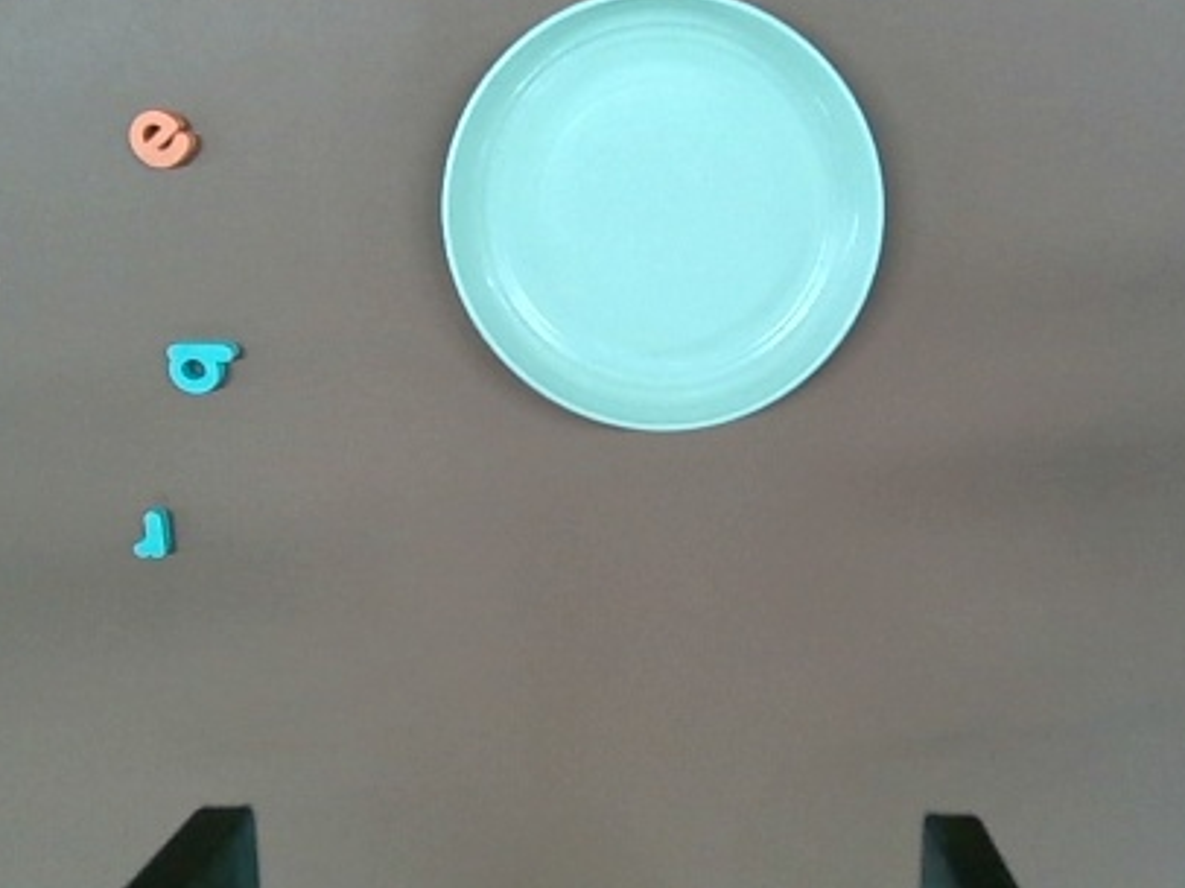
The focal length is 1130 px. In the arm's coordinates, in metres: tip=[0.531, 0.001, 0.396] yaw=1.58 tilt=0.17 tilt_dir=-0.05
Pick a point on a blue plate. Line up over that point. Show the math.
Blue plate: pixel (664, 176)
Spot straight below the gripper: (651, 318)
Gap right in the picture ≈ 0.007 m
Gap up in the picture ≈ 0.067 m
Picture right, in the arm's axes = (cos(yaw), sin(yaw)) = (cos(1.58), sin(1.58)) = (-0.009, 1.000)
Picture up, in the arm's axes = (-sin(yaw), cos(yaw)) = (-1.000, -0.009)
Move = gap right × picture right + gap up × picture up = 0.007 × (-0.009, 1.000) + 0.067 × (-1.000, -0.009) = (-0.067, 0.006) m
New position = tip + move = (0.531, 0.001) + (-0.067, 0.006) = (0.464, 0.007) m
Length of the move = √((-0.067)² + 0.006²) = 0.067 m
Lined up before the move (within 0.02 m)? 0.067 ≥ 0.02, so no
